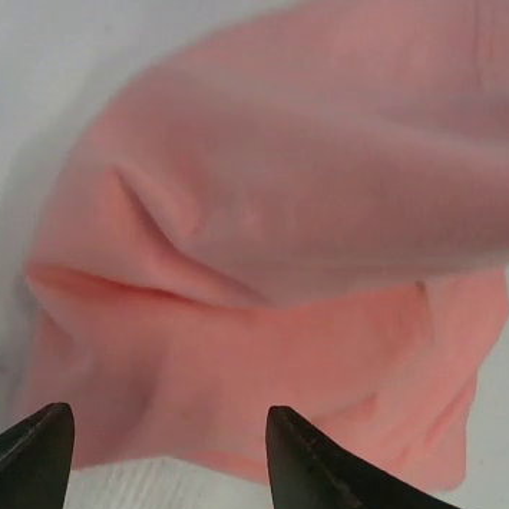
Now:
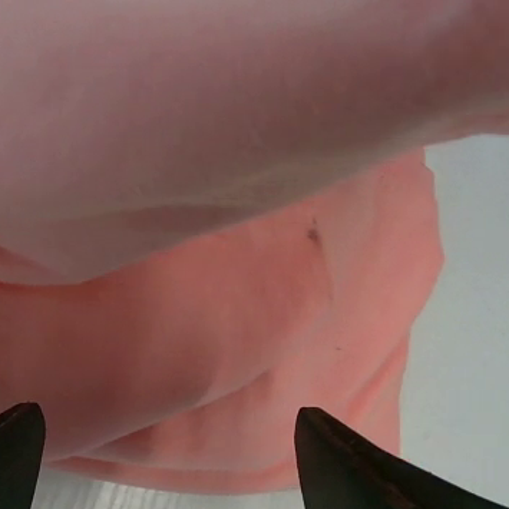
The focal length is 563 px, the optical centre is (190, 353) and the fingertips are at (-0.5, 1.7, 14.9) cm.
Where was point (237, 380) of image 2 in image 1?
[350, 400]
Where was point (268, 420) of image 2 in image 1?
[371, 435]
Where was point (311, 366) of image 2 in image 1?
[405, 393]
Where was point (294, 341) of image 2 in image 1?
[396, 371]
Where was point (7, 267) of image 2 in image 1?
[222, 293]
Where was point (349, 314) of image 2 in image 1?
[435, 353]
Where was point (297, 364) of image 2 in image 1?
[395, 391]
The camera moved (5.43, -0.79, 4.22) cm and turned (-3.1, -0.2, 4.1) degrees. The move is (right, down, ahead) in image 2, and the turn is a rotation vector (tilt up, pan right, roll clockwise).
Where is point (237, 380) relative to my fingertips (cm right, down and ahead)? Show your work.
In image 1: (350, 400)
Lens distortion: small
With the camera's turn undone = (350, 400) rotated by (3.1, 0.2, -4.1) degrees = (354, 358)
Parallax in x = 354 - 237 = 117 px
Pixels from centre = 354 - 190 = 164 px
Depth = (focal length * move right - pixels from centre * move ahead) / parallax = (563 * 5.43 - 164 * 4.22) / 117 = (3057.09 - 692.08) / 117 = 2365.01 / 117 = 20.2 cm
Right of the camera = (x - centre x) * depth / focal length = (237 - 190) * 20.2 / 563 = 1.7 cm
Down from the camera = (y - centre y) * depth / focal length = (380 - 353) * 20.2 / 563 = 1.0 cm
Offset = (right, down, depth) - fingertips = (1.7, 1.0, 20.2) - (-0.5, 1.7, 14.9) = (2.2, -0.7, 5.3) cm
Between the fingers? no
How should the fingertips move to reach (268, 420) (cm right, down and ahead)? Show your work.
In image 1: (371, 435)
Lens distortion: small
With the camera's turn undone = (371, 435) rotated by (3.1, 0.2, -4.1) degrees = (376, 391)
Parallax in x = 376 - 268 = 108 px
Pixels from centre = 376 - 190 = 186 px
Depth = (focal length * move right - pixels from centre * move ahead) / parallax = (563 * 5.43 - 186 * 4.22) / 108 = (3057.09 - 784.92) / 108 = 2272.17 / 108 = 21.0 cm
Right of the camera = (x - centre x) * depth / focal length = (268 - 190) * 21.0 / 563 = 2.9 cm
Down from the camera = (y - centre y) * depth / focal length = (420 - 353) * 21.0 / 563 = 2.5 cm
Offset = (right, down, depth) - fingertips = (2.9, 2.5, 21.0) - (-0.5, 1.7, 14.9) = (3.4, 0.8, 6.1) cm
Between the fingers? no
